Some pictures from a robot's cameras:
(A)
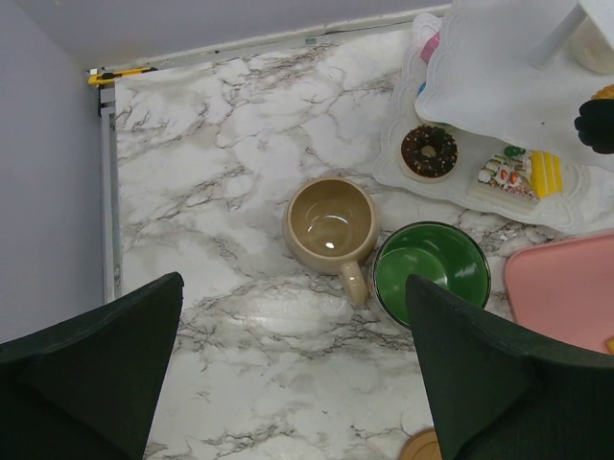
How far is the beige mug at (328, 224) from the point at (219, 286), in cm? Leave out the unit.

15.0

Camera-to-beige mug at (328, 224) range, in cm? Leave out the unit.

44.2

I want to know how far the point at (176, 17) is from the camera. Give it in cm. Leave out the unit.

47.9

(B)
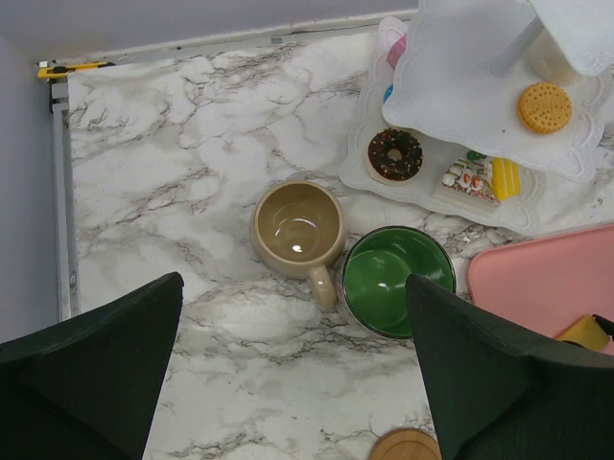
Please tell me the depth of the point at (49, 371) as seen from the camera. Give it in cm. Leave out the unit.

7.3

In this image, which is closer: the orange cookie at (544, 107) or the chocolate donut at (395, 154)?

orange cookie

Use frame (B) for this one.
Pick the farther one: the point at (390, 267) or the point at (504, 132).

point at (390, 267)

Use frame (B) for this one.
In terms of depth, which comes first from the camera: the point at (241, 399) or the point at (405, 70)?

point at (405, 70)

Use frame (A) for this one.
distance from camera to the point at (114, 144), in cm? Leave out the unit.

50.0

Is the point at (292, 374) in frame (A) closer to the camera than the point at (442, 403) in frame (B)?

nope

